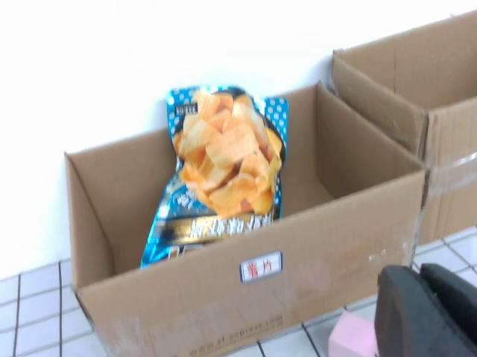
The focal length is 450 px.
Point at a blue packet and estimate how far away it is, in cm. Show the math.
Position in the image: (229, 134)
Endpoints: (173, 174), (281, 191)
Span in pixels = √((281 − 173)² + (191 − 174)²) = 109 px
Physical span ≈ 12.2 cm
Distance from the camera = focal length × physical span ÷ span in pixels = 450 × 12.2 ÷ 109 = 50.4 cm
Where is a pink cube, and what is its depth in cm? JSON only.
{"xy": [353, 336], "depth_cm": 40.7}
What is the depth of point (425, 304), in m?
0.089
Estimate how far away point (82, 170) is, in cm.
50.0
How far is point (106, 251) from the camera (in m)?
0.522
